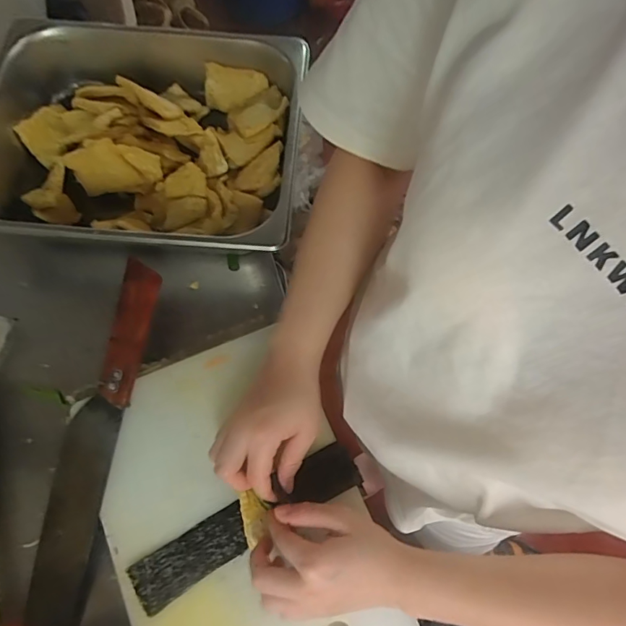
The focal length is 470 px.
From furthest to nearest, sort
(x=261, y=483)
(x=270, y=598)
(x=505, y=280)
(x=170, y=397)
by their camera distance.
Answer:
1. (x=170, y=397)
2. (x=261, y=483)
3. (x=270, y=598)
4. (x=505, y=280)

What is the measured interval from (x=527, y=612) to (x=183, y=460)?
30.0cm

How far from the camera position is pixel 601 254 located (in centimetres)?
18.8

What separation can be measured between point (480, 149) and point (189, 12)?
64.5cm

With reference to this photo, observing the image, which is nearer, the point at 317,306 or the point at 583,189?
the point at 583,189

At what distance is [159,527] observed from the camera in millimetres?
397

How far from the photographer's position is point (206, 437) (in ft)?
1.396

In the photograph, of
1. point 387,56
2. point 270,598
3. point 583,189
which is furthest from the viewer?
point 270,598

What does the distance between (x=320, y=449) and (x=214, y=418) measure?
0.337 ft

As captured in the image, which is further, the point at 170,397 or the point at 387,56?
the point at 170,397

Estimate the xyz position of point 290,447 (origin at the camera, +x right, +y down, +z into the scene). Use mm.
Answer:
(-18, 117, 389)

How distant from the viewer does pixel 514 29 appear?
0.189m

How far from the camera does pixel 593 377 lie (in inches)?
7.83

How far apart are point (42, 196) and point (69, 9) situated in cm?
32.8

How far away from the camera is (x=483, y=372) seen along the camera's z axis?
0.807 ft

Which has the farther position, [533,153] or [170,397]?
[170,397]

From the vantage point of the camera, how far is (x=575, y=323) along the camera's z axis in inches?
8.04

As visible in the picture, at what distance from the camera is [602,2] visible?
0.558 ft

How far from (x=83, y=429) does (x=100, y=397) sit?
3.3 cm

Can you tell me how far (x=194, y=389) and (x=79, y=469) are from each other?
12.1cm

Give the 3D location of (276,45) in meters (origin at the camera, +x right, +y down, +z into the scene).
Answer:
(-0.035, -0.281, 0.548)

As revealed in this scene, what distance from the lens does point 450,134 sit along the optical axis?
0.713 feet

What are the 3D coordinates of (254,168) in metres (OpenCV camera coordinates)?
(-0.058, -0.147, 0.524)
